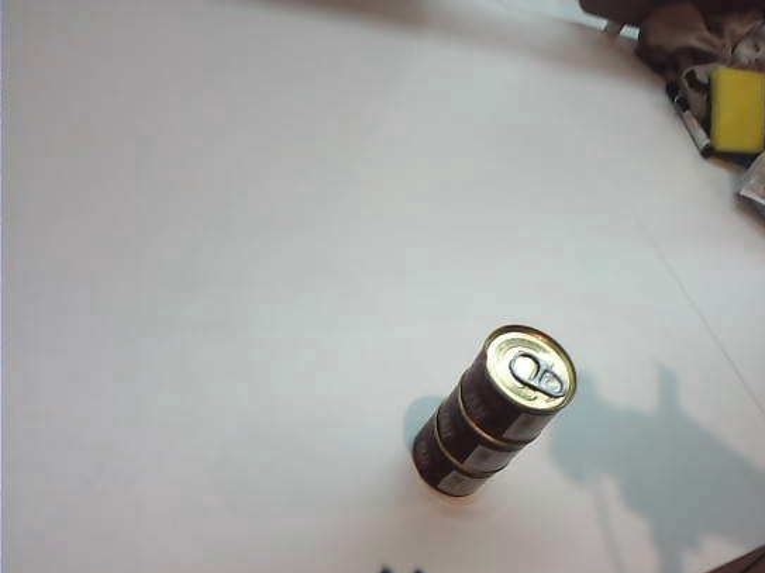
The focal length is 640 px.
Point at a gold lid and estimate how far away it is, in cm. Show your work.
Position in the image: (527, 365)
Edges: (494, 332), (565, 403)
Size in pixels = √((565 - 494)² + (403 - 332)²) = 100 px
Physical size ≈ 5.2 cm
Depth = focal length × physical size / size in pixels = 640 × 5.2 / 100 = 33.3 cm
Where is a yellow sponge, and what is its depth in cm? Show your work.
Position in the image: (737, 90)
Edges: (738, 69), (738, 152)
Size in pixels = 152 - 69 = 83 px
Physical size ≈ 10.5 cm
Depth = focal length × physical size / size in pixels = 640 × 10.5 / 83 = 81.0 cm
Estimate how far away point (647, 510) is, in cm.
45.4
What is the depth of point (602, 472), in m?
0.455
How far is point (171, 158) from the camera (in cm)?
43.9
